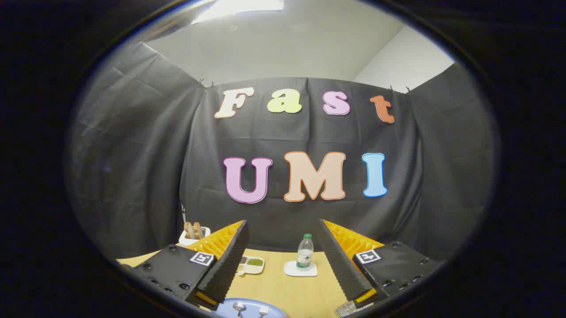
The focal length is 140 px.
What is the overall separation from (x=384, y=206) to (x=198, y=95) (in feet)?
5.839

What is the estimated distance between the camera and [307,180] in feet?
2.585

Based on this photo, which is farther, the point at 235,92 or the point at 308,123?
the point at 235,92

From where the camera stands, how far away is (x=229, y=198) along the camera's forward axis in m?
0.811

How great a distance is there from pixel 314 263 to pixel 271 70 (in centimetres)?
257.8

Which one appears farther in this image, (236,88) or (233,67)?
(233,67)

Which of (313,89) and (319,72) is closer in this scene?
(313,89)

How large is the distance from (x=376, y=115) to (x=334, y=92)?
0.351 metres

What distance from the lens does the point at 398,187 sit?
68.4cm

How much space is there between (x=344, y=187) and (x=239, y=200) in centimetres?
61.0

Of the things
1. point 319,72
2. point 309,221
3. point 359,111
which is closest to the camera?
point 309,221

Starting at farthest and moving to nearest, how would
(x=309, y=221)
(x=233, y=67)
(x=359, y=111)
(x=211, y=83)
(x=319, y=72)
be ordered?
1. (x=319, y=72)
2. (x=233, y=67)
3. (x=211, y=83)
4. (x=359, y=111)
5. (x=309, y=221)

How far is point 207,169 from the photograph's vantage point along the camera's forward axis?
0.864 metres

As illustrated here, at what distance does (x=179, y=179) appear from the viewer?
34.31 inches

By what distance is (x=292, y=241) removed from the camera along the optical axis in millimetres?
733

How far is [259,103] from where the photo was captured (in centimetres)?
91.9

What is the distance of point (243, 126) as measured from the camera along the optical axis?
0.893 m

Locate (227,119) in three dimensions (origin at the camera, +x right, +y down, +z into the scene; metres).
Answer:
(-0.417, -0.364, 0.920)

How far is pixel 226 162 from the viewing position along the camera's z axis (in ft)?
2.806

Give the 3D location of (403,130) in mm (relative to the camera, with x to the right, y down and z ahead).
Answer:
(800, -266, 725)

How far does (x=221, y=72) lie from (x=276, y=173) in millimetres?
2198

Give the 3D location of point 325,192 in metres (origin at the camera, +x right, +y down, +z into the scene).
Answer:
(0.213, 0.174, 0.767)

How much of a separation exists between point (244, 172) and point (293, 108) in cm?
56.8
